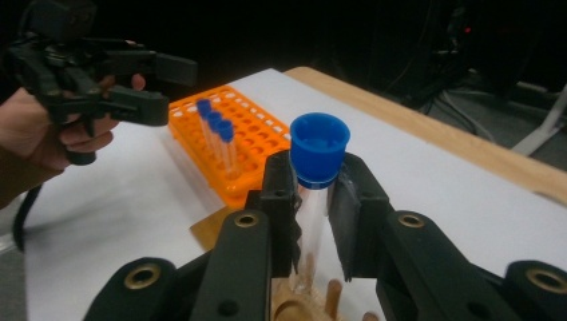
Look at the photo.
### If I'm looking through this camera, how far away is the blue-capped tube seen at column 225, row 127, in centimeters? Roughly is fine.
28 centimeters

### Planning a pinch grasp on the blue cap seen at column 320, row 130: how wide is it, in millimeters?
14 millimeters

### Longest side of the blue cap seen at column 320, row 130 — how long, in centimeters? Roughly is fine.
2 centimeters

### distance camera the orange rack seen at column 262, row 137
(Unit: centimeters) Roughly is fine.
39 centimeters

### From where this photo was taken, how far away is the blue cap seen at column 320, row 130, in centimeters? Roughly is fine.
8 centimeters

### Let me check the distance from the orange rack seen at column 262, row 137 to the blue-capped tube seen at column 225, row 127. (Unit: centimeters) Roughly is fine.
12 centimeters

